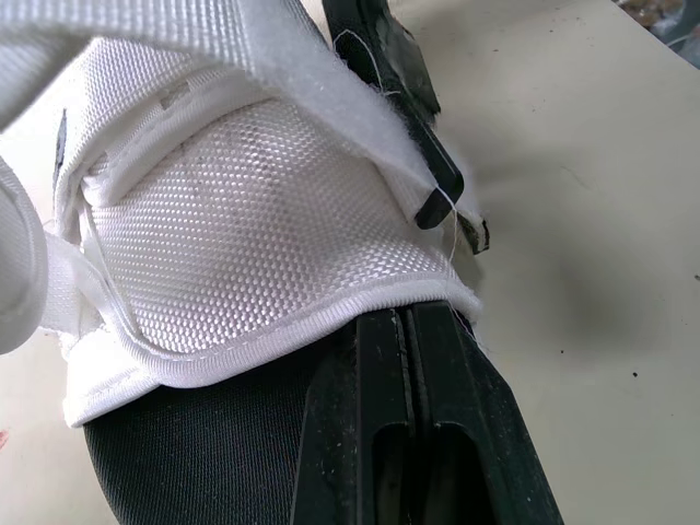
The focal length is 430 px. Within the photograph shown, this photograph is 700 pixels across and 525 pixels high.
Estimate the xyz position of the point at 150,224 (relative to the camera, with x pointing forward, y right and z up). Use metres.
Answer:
(0.097, -0.046, 0.009)

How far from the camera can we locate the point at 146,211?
0.326 ft

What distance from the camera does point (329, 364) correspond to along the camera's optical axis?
0.223ft

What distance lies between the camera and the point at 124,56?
0.316 ft

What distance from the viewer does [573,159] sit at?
0.449ft

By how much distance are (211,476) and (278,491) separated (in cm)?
1.6

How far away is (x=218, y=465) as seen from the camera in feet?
0.288

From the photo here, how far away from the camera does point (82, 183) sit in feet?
0.358

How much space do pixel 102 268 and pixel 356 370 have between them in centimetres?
7.6

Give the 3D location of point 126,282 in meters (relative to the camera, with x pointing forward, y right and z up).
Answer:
(0.099, -0.052, -0.004)

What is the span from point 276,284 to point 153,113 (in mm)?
50

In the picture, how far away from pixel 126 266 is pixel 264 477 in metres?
0.057

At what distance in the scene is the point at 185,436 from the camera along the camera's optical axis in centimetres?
9.2

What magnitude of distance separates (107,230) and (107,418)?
45mm

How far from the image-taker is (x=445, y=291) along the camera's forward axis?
0.251 feet

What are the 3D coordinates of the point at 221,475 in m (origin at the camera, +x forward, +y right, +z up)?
(0.087, -0.027, -0.043)

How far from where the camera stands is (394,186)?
0.088 meters
